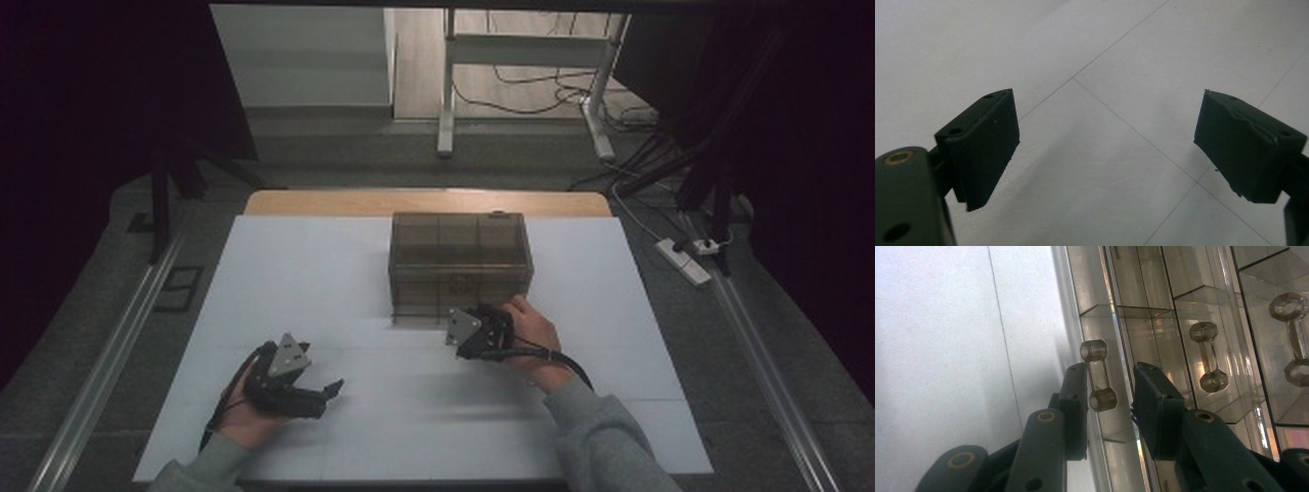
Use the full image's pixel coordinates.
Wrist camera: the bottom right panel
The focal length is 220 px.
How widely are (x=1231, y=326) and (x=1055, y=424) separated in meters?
0.09

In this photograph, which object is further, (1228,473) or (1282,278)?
(1282,278)

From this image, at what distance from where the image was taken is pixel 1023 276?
114 millimetres

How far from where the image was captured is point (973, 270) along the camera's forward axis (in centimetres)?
9.9

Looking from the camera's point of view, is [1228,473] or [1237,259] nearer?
[1228,473]

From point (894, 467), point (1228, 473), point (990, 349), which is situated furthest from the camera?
point (990, 349)

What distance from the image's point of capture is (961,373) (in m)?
0.09

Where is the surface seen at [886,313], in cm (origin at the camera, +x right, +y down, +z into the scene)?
(-7.4, -2.0, 8.0)

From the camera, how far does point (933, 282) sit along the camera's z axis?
9.0cm

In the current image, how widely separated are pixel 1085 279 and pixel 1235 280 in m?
0.07

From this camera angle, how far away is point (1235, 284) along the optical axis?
10.2 cm

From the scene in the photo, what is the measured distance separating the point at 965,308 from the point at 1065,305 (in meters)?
0.05

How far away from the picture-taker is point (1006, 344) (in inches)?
4.09

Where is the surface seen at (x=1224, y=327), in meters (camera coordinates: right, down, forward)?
(0.064, -0.020, 0.107)

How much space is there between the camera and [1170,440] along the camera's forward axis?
7.4 centimetres

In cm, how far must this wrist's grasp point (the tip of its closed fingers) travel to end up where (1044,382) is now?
3.3

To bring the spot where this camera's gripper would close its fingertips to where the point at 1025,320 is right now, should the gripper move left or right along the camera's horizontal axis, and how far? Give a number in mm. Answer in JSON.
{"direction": "left", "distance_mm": 42}

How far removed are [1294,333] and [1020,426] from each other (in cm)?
12.0

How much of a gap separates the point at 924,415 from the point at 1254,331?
139 mm

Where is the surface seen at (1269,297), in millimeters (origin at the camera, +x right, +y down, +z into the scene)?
(74, -30, 92)

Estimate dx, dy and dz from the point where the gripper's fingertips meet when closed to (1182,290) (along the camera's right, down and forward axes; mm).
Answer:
(41, -49, 8)

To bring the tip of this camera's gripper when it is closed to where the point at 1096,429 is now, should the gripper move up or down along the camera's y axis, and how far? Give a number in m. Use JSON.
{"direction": "down", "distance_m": 0.025}

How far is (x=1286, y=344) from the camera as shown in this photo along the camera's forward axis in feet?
0.29

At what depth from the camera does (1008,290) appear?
0.11 m

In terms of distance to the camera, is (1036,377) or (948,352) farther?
(1036,377)

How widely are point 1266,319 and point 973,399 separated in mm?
128

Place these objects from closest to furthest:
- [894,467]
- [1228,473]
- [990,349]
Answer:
[1228,473] → [894,467] → [990,349]
